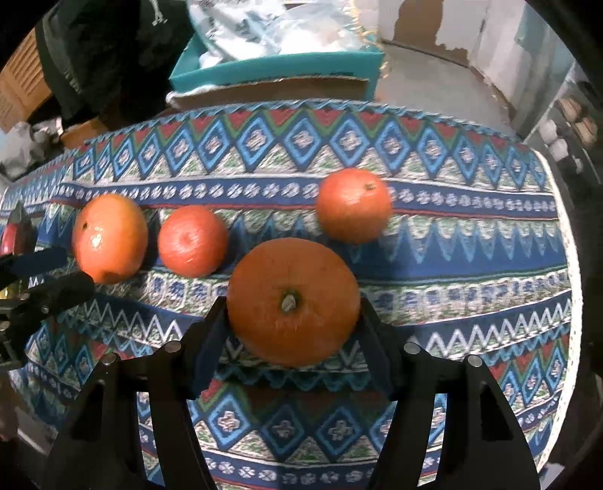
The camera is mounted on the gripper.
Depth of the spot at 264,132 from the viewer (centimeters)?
About 16.8 centimeters

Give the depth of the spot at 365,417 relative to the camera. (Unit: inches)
About 4.5 inches

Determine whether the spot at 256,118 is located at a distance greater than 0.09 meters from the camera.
Yes

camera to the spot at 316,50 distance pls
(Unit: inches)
About 10.9 inches

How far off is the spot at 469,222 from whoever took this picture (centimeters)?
About 14.6 centimeters

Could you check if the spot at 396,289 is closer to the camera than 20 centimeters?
Yes

